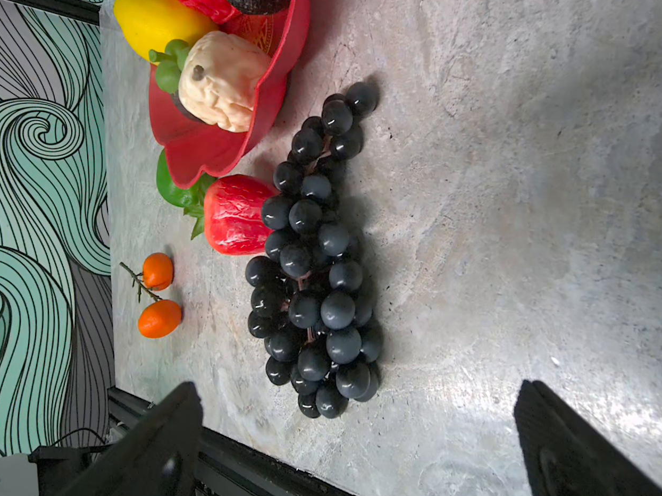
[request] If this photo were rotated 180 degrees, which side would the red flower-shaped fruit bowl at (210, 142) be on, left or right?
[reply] Right
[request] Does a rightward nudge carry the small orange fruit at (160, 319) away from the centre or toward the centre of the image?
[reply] Toward the centre
